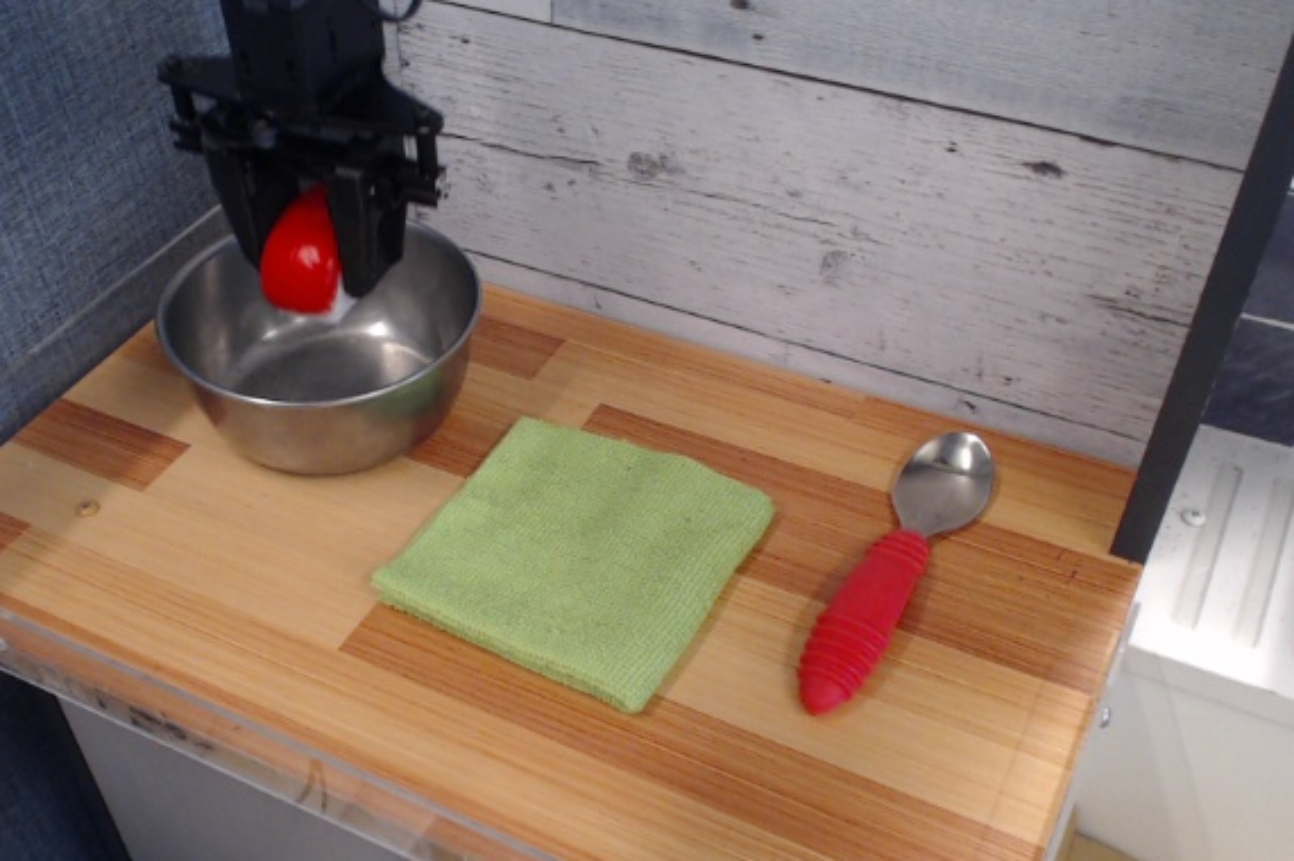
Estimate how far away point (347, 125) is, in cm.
42.4
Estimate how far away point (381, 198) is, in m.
0.442
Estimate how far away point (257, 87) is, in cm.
42.6
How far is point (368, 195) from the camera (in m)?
0.435
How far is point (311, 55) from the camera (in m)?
0.414
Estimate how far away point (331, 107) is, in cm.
42.9
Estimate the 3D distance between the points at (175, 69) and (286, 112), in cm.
5.0
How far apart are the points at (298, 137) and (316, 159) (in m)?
0.014
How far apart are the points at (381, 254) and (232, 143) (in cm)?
6.0
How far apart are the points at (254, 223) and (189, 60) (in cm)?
5.5
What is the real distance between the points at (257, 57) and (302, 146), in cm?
3.6
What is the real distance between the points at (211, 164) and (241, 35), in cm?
5.1
